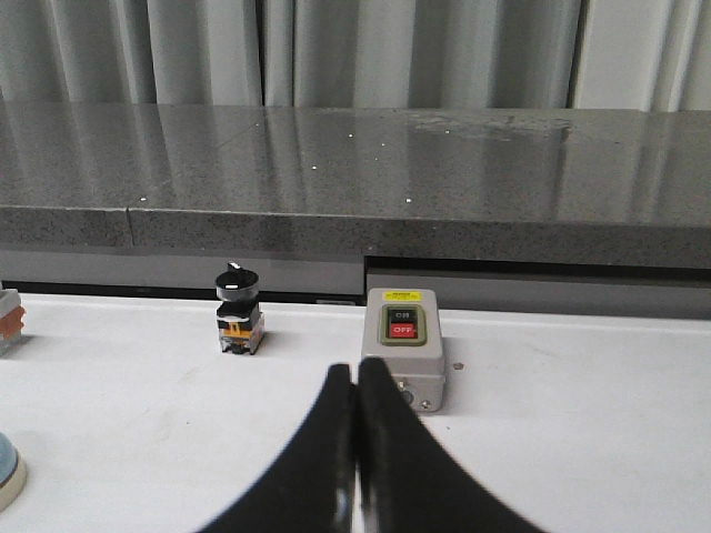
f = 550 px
**i need the depth for pixel (370,500)
Report lengths in mm. A rough figure will do. Return JSON.**
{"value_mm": 83}

**How far away from the viewer does pixel (87,47) sit, in mm? A rough figure will do. Return JSON.**
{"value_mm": 1095}

**Would you say pixel (592,305) lies more than 1000mm from where the camera is? Return JSON.**
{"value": false}

**How far off is pixel (537,372) from whoever took this picture, in mm? A rough figure will do. Return JSON.**
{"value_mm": 437}

